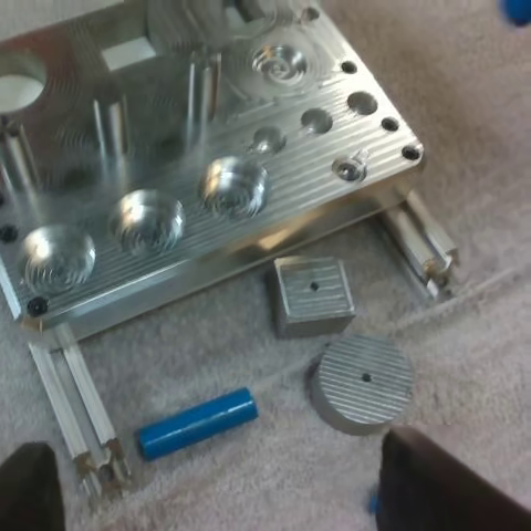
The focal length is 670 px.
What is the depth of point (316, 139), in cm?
38.7
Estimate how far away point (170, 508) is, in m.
0.35
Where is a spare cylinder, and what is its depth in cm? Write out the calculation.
Location: (197, 422)
Edges: (139, 447), (254, 401)
Size in the image = sqrt((254 - 139)^2 + (447 - 401)^2) = 124 px
Real size ≈ 6.6 cm
Distance = focal length * real size / size in the image = 670 * 6.6 / 124 = 35.7 cm
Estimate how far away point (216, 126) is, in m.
0.39
